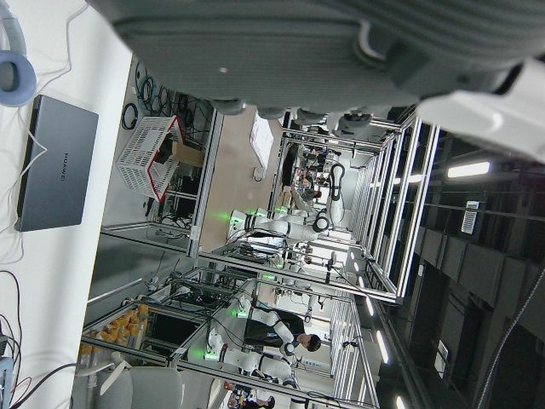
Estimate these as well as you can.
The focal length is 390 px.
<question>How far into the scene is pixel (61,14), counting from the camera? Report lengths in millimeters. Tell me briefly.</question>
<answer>Measured from the camera, pixel (61,14) is 866 millimeters away.</answer>
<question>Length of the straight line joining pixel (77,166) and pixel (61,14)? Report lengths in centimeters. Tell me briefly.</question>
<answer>Taking depth into account, pixel (77,166) and pixel (61,14) are 34.2 centimeters apart.</answer>
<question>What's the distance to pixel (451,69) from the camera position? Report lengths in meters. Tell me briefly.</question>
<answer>Pixel (451,69) is at a depth of 0.087 meters.</answer>
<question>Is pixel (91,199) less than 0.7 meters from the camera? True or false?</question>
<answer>False.</answer>
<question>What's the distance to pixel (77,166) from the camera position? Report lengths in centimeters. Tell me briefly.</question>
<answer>Relative to the camera, pixel (77,166) sits at a depth of 96.1 centimeters.</answer>
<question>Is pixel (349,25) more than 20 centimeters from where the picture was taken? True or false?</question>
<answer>False.</answer>
